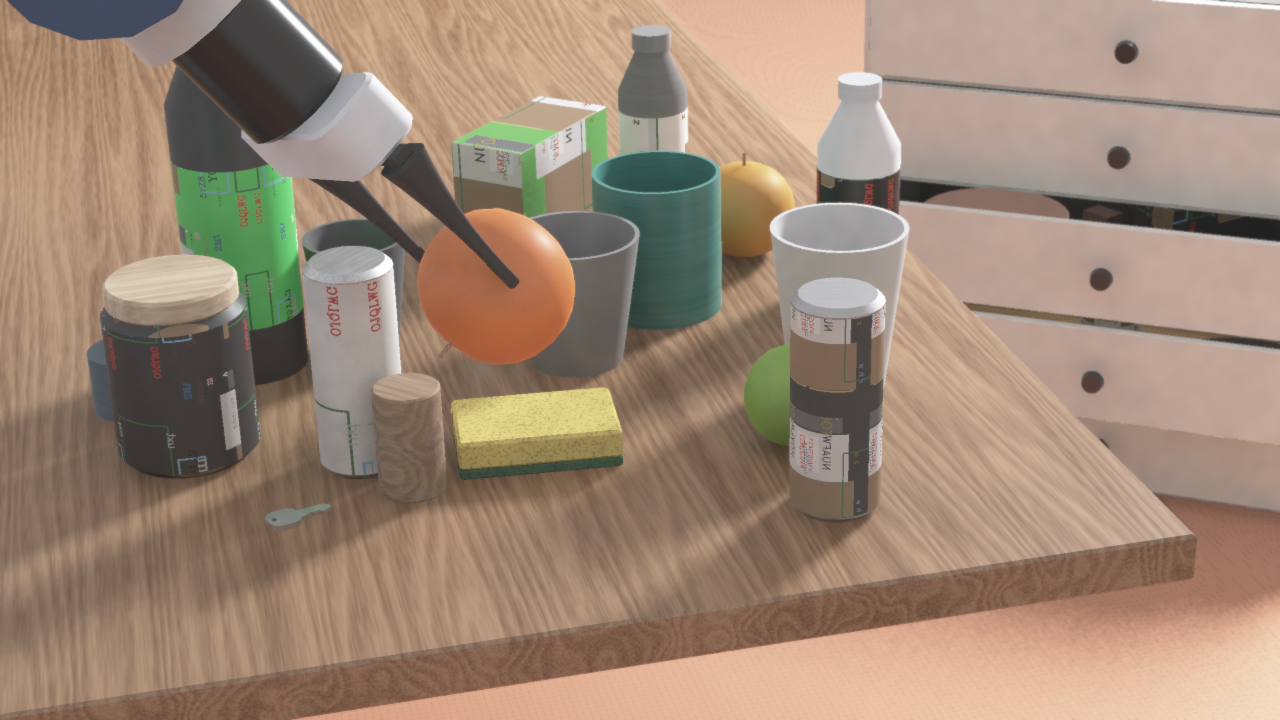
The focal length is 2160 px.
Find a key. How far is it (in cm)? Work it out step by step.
Position in the image: (293, 516)
Opposite edges: (267, 523), (330, 508)
Size in pixels = √((330 - 267)² + (523 - 508)²) = 65 px
Real size ≈ 3.8 cm
Distance = focal length · real size / size in pixels = 2160 · 3.8 / 65 = 126.3 cm
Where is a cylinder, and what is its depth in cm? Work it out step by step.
Position in the image: (409, 437)
Opposite edges: (404, 373), (413, 502)
Size in pixels = √((413 - 404)² + (502 - 373)²) = 129 px
Real size ≈ 7.7 cm
Distance = focal length · real size / size in pixels = 2160 · 7.7 / 129 = 128.9 cm
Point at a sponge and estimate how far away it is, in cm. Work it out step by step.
Position in the image: (536, 433)
Opposite edges: (454, 440), (619, 425)
Size in pixels = √((619 - 454)² + (440 - 425)²) = 166 px
Real size ≈ 10.0 cm
Distance = focal length · real size / size in pixels = 2160 · 10.0 / 166 = 130.1 cm
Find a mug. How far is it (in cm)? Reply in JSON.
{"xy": [667, 233], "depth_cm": 147.1}
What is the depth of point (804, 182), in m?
1.765
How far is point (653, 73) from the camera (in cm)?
163.3
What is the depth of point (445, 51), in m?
2.135
